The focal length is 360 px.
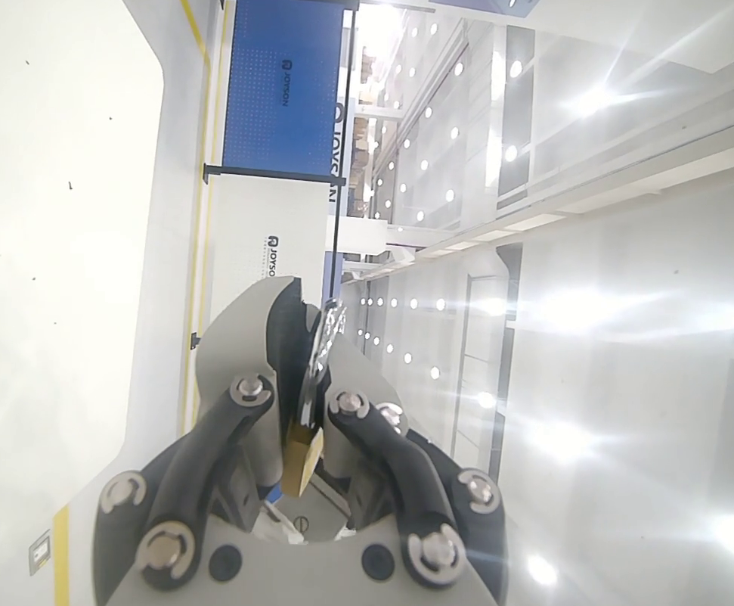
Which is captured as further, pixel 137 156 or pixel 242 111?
pixel 242 111

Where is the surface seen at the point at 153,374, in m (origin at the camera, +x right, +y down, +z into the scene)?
(-1.345, 0.449, 2.090)

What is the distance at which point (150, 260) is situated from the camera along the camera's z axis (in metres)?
1.933

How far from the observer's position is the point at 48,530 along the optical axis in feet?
3.709

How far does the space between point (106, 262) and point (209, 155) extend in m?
2.767

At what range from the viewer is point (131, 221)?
46.1cm

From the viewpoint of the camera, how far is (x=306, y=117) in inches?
111.38

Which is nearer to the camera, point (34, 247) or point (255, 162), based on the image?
point (34, 247)

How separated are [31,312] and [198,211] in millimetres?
2730

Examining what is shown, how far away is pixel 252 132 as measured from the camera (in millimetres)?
2781

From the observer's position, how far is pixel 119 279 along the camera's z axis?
44.4 centimetres

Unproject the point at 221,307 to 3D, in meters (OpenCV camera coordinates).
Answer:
(-1.212, 0.035, 2.881)

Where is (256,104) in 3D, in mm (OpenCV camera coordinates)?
(-860, -1563, 2753)

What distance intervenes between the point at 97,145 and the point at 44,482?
0.371 m

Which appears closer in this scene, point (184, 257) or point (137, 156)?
point (137, 156)

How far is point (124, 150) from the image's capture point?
1.372 feet

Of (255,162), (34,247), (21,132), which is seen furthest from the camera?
(255,162)

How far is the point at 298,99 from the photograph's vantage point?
9.177ft

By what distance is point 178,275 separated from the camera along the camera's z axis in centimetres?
243.9

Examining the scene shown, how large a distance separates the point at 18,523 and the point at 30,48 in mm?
428

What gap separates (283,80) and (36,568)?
10.660 feet

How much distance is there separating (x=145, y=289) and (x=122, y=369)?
1.699m

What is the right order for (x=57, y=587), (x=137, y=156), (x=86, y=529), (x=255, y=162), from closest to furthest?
1. (x=137, y=156)
2. (x=57, y=587)
3. (x=86, y=529)
4. (x=255, y=162)
